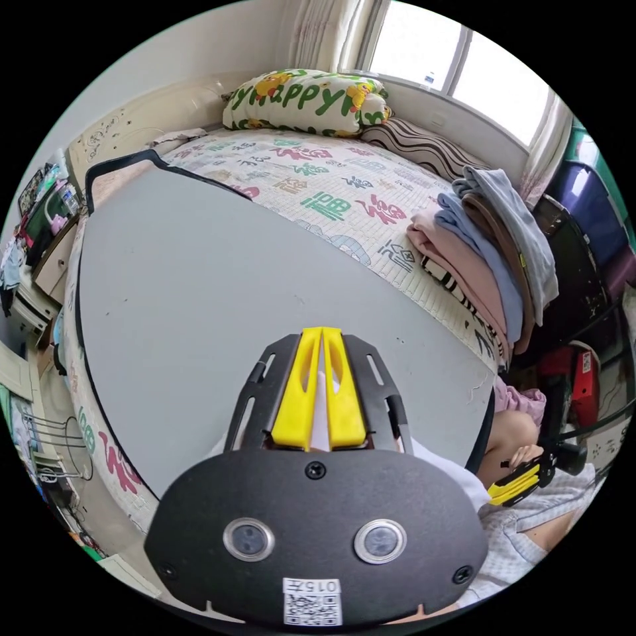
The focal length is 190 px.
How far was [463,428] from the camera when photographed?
20.6cm

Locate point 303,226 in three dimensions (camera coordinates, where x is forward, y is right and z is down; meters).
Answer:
(0.353, -0.033, -0.200)

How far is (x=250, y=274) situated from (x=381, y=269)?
234 mm

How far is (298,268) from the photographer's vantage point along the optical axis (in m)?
0.295

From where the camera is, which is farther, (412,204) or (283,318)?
(412,204)

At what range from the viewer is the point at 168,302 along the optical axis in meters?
0.242

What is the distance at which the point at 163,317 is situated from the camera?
231mm

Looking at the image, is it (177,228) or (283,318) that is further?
(177,228)

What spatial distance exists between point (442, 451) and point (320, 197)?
0.583 meters

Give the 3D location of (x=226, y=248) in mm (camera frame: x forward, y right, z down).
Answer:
(300, -170, -139)

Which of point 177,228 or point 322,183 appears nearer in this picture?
point 177,228

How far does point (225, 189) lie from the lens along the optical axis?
40.3 cm

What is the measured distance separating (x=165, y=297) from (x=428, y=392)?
1.432ft

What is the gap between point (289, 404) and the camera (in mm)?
73

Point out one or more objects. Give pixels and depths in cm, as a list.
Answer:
- patterned bed (330,192): 43.6 cm

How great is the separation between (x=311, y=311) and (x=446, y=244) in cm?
34.0

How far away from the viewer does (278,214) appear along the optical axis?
0.356 metres

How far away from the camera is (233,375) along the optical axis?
8.42 inches
